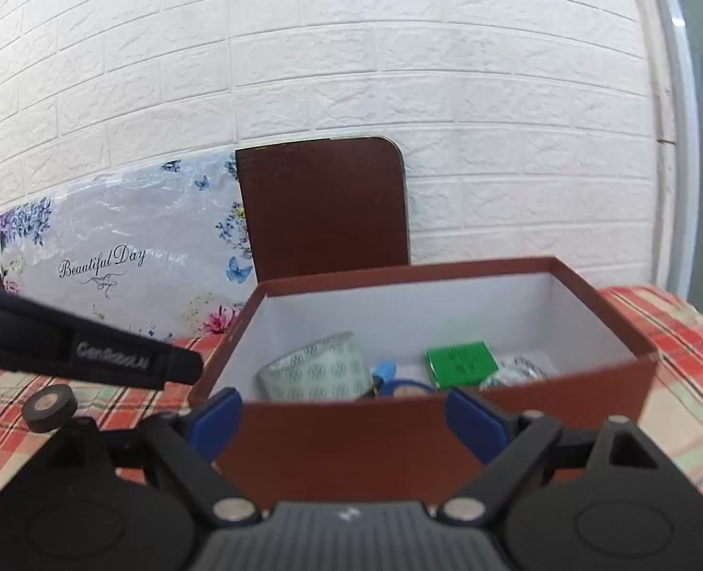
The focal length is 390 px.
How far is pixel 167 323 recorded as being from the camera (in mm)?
521

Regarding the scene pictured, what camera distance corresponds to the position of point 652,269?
0.565 m

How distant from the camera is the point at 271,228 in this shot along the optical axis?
495 mm

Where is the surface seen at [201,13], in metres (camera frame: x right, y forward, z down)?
(-0.206, 0.415, -0.382)

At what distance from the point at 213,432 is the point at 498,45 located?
57.7 centimetres

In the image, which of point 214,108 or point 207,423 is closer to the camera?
point 207,423

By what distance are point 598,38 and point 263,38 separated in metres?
0.519

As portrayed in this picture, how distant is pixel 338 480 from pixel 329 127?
420 mm

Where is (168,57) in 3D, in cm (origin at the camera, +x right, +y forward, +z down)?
(-25.3, 43.2, -32.0)

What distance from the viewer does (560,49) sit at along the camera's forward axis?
0.451 m

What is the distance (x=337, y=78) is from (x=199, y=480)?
0.504 m

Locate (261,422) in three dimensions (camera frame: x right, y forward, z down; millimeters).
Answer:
(-48, 194, 72)

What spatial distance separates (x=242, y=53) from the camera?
1.448 feet

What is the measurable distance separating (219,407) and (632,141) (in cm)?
70.0

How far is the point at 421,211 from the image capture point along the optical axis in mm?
521

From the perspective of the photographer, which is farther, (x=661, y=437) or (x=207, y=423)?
(x=661, y=437)

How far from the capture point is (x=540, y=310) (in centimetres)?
35.4

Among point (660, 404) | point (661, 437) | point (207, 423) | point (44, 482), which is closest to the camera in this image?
point (44, 482)

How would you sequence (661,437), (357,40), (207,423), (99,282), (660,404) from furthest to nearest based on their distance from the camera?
1. (99,282)
2. (357,40)
3. (660,404)
4. (661,437)
5. (207,423)

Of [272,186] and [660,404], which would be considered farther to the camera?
[272,186]

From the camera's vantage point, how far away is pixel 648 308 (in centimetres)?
42.5

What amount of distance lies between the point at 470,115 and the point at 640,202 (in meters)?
0.350

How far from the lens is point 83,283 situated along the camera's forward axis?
0.493 meters
